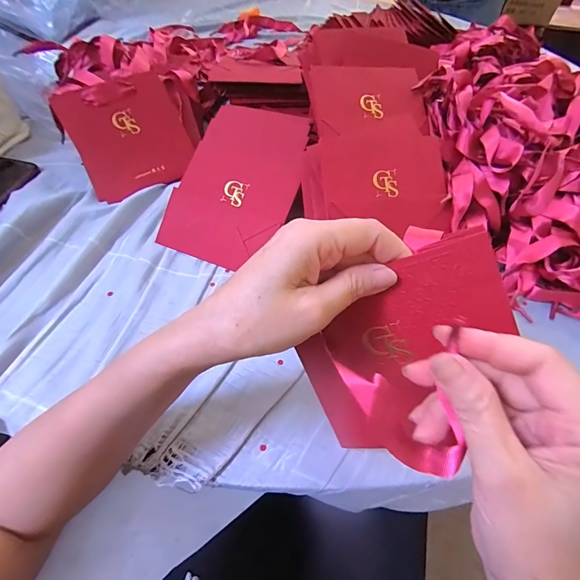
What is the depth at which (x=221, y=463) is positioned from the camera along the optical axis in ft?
0.870

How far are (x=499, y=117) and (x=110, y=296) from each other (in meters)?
0.475

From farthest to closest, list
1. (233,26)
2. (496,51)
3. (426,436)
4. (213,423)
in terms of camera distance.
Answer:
(233,26) > (496,51) > (213,423) > (426,436)

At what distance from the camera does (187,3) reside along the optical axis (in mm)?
942

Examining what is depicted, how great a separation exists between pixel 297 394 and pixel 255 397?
0.037 meters

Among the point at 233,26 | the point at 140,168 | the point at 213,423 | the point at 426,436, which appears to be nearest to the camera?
the point at 426,436

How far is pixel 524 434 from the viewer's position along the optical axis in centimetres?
16.0

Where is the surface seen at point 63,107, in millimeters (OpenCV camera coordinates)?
(-278, -224, 415)

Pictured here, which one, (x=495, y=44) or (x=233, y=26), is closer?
(x=495, y=44)

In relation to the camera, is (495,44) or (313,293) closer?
(313,293)

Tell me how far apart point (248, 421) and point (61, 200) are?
367mm

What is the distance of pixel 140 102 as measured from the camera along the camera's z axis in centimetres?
45.7

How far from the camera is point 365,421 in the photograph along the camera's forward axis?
0.896 ft

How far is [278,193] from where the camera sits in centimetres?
39.9

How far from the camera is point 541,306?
1.217 feet

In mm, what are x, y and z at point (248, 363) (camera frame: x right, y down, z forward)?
(-40, 70, 320)

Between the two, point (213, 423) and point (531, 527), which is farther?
point (213, 423)

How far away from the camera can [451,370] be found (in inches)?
6.05

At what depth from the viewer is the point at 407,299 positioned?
0.195 m

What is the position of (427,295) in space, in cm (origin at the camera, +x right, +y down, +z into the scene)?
(7.7, 0.3, 18.9)

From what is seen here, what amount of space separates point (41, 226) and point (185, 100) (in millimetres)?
273

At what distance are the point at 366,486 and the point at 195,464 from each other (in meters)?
0.135

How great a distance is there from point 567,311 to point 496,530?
12.81 inches
